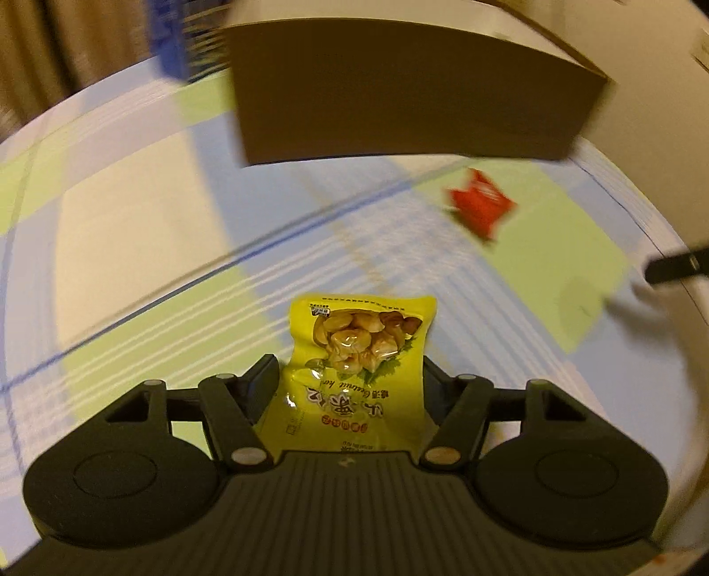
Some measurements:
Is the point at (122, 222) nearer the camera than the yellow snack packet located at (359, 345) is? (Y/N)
N
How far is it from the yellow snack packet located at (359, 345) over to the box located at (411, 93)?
0.180 m
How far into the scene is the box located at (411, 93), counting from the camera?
0.209 m
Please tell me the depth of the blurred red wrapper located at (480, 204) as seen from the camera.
0.214 m
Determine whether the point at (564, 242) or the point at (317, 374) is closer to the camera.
the point at (317, 374)
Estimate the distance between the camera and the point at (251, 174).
0.244 m
